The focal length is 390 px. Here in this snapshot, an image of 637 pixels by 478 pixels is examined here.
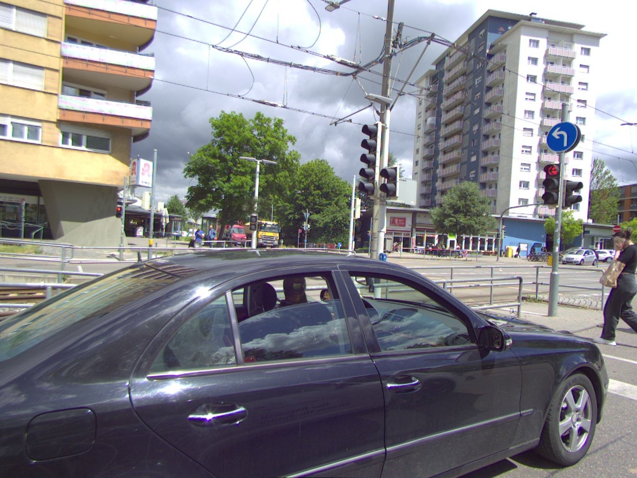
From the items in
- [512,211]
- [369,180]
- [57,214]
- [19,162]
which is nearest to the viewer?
[369,180]

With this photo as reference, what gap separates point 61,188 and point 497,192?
2497 inches

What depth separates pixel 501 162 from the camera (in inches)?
2599

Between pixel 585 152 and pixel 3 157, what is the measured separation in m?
77.5

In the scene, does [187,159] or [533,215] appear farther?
[533,215]

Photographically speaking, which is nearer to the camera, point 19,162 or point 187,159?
point 19,162

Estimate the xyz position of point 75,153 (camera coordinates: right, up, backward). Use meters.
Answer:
(-13.73, 4.66, -21.96)

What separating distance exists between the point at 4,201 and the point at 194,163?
1184cm

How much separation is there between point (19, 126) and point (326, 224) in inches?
1676

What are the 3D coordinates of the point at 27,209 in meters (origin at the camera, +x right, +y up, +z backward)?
(-18.36, 1.77, -24.42)

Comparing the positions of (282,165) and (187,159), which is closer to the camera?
(187,159)

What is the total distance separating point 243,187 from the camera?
92.1 ft

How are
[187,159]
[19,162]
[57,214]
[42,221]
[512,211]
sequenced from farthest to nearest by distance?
[512,211] > [187,159] > [42,221] > [57,214] > [19,162]

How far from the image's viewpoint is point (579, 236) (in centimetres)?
6256

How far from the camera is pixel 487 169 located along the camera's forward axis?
222 feet

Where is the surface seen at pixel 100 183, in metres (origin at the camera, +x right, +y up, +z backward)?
(-13.29, 3.25, -23.74)

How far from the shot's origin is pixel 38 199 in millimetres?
24562

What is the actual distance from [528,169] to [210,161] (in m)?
56.0

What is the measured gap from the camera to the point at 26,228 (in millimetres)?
24364

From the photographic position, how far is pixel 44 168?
21.3 m

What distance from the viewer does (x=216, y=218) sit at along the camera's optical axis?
30.9 meters

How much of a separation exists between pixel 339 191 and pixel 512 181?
28.2 metres

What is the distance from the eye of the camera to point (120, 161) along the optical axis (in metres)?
23.0
